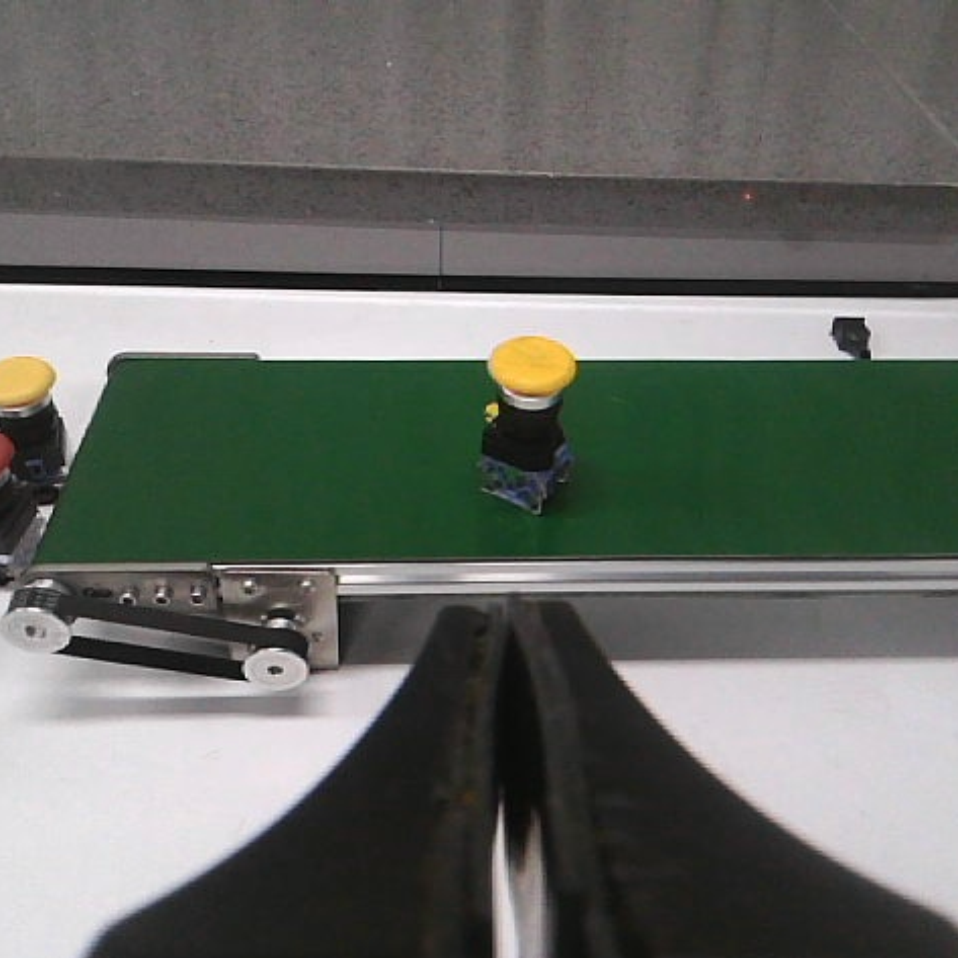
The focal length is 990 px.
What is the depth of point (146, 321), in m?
0.681
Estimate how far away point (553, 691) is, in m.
0.096
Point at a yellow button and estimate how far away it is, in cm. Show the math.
Pixel: (531, 365)
Opposite edges: (489, 366), (576, 366)
Span in the image = 576 - 489 = 87 px
Real span: about 3.7 cm
Distance from the camera = focal length * real span / span in the image = 990 * 3.7 / 87 = 42.1 cm
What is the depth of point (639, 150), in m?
0.696
